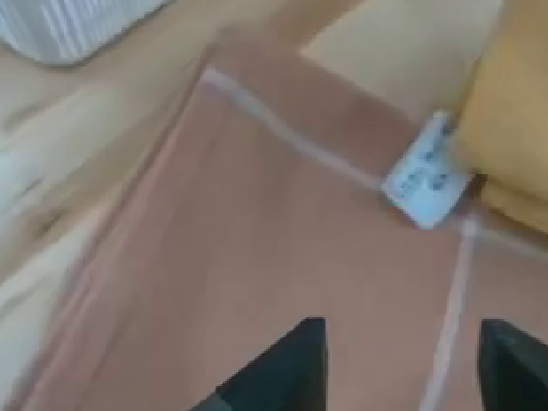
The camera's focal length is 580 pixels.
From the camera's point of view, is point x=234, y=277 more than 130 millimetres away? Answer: Yes
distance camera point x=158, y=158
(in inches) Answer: The z-distance from the camera to point x=158, y=158 is 10.8 inches.
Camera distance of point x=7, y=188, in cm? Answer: The camera sees point x=7, y=188 at a depth of 27.2 centimetres.
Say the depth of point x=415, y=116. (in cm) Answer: Along the camera's viewing axis, point x=415, y=116 is 31.0 centimetres out.
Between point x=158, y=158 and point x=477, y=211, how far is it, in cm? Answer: Measured point to point, point x=477, y=211 and point x=158, y=158 are 16.1 centimetres apart.
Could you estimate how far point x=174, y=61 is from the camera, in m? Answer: The estimated depth of point x=174, y=61 from the camera is 0.306 metres.
